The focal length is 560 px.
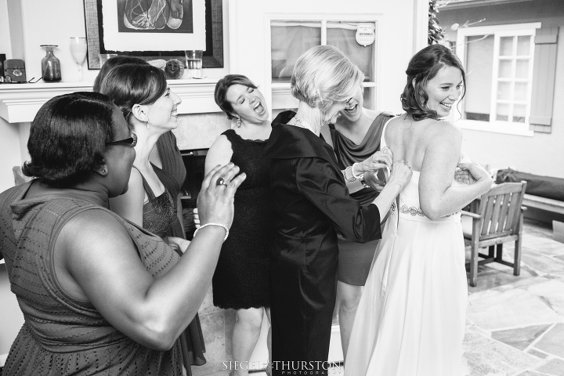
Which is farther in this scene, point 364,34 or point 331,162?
point 364,34

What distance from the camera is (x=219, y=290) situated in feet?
9.66

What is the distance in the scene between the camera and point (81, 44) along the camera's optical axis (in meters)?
2.94

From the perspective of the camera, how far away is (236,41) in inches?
122

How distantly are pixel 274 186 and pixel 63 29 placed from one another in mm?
1594

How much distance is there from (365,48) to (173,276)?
2558mm

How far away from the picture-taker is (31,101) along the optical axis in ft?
9.43

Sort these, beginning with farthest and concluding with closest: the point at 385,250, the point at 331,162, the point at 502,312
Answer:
1. the point at 502,312
2. the point at 385,250
3. the point at 331,162

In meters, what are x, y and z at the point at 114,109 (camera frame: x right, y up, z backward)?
(-0.39, 0.18, -1.32)

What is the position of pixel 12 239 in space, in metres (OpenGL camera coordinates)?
(-0.64, -0.12, -1.34)

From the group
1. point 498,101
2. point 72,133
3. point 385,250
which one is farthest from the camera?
point 498,101

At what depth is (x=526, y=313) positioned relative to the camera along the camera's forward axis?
4.43m

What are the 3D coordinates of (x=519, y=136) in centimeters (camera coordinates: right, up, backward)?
(367, 79, -870)

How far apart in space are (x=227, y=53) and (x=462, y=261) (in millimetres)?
1862

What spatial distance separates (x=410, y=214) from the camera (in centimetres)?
249

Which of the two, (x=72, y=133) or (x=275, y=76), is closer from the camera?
(x=72, y=133)

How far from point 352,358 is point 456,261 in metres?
0.72

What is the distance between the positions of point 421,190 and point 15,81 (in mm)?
2108

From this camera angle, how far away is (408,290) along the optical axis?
2473 mm

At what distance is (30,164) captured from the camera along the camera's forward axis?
1274 mm

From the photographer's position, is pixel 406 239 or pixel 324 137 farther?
pixel 324 137

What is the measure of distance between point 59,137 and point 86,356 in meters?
0.49

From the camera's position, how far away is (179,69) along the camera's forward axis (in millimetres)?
3225
